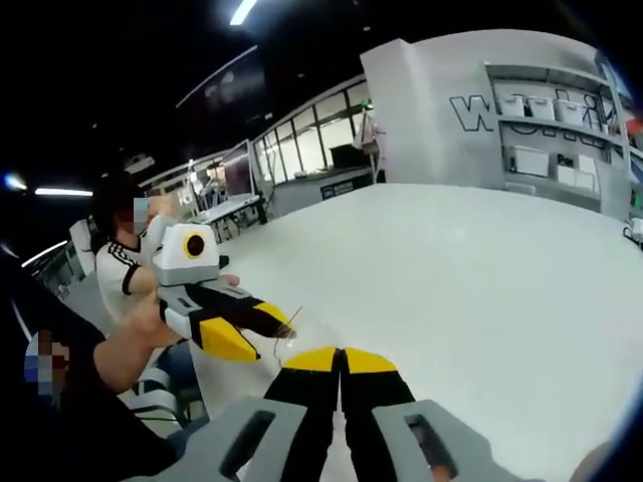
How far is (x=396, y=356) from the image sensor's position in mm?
215

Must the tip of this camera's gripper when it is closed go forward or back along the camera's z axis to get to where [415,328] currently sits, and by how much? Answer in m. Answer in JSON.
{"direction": "forward", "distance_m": 0.119}

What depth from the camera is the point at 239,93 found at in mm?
612

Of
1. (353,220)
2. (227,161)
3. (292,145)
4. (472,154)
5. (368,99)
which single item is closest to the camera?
(353,220)

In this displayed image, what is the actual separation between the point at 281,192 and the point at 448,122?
97.62 inches

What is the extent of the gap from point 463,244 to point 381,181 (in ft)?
8.882

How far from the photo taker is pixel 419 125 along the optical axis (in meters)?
2.112

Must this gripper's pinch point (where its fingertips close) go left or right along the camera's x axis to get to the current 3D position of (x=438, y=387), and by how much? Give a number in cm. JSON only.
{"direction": "right", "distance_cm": 9.6}

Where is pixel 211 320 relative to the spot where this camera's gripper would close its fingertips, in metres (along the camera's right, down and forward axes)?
(-0.104, -0.002, 0.007)

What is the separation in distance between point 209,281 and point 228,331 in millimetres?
118

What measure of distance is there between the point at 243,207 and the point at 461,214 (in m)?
0.794

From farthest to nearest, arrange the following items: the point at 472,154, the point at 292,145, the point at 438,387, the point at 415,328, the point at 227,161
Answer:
the point at 292,145
the point at 472,154
the point at 227,161
the point at 415,328
the point at 438,387

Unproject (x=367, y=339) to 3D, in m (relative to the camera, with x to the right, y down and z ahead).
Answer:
(0.043, 0.114, 0.251)

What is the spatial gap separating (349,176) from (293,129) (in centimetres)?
304.3

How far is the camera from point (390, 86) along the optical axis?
2.091 meters

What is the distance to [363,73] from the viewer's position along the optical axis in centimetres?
276.2

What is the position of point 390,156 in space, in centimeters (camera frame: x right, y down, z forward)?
(78.1, -130.3, 264.2)

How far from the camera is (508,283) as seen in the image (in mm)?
257

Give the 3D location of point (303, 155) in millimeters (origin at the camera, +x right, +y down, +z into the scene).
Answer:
(-728, -2338, 4776)

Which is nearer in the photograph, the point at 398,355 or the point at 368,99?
the point at 398,355

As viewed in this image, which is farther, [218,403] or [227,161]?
[227,161]

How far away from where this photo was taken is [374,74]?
6.989ft

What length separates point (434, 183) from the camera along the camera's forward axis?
2340 millimetres

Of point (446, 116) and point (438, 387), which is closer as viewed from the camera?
point (438, 387)

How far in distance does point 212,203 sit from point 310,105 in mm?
2996

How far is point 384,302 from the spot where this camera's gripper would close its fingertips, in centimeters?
19.4

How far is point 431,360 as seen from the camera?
19.6 centimetres
